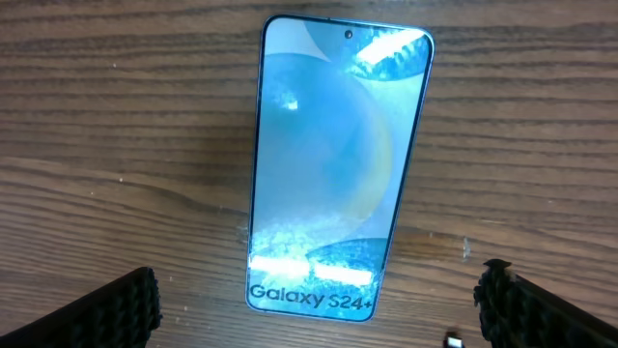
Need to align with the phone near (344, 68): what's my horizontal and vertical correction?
Translate 1.6cm to the right and 5.3cm up.
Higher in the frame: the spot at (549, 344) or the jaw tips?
In the frame, the jaw tips appear higher than the spot at (549, 344).
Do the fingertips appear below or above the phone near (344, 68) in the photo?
In the photo, the fingertips are below the phone near (344, 68).
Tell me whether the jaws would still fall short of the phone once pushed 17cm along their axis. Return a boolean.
False
